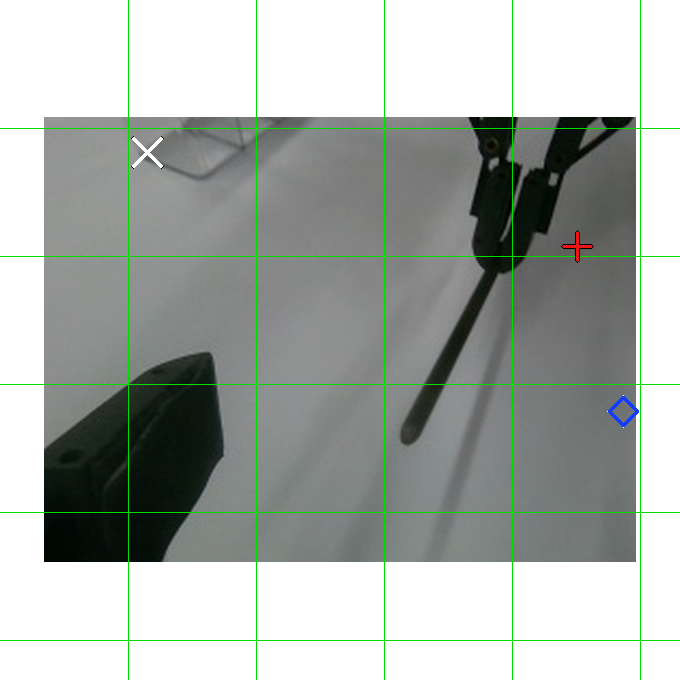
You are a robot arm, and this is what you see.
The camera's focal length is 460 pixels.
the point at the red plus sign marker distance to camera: 26.3 cm
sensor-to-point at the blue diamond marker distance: 19.8 cm
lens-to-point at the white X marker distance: 31.4 cm
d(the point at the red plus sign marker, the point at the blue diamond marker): 11.1 cm
